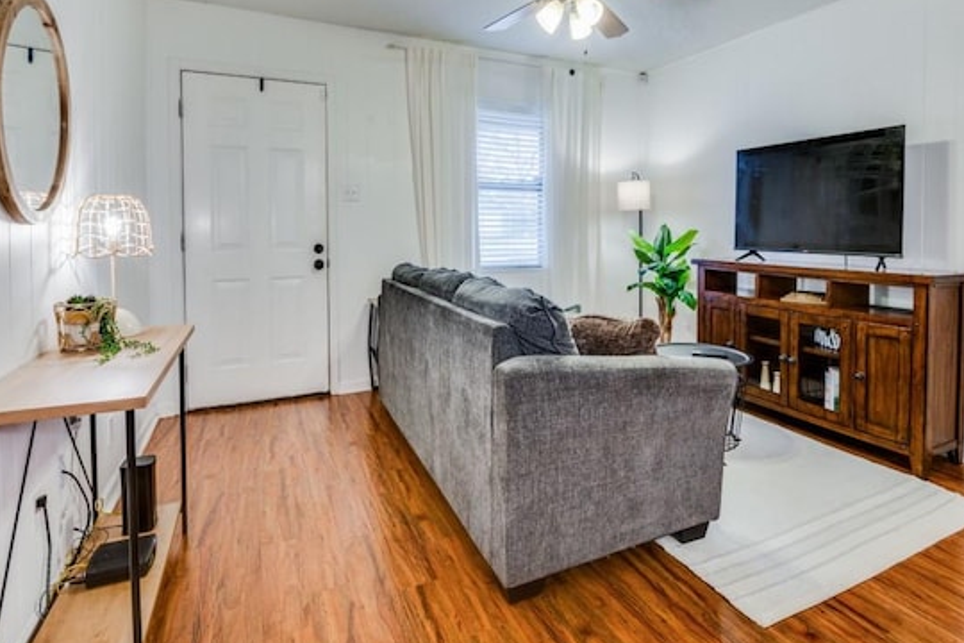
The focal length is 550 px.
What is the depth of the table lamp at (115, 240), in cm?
198.1
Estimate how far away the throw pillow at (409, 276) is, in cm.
308.0
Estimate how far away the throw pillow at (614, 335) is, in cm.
205.7
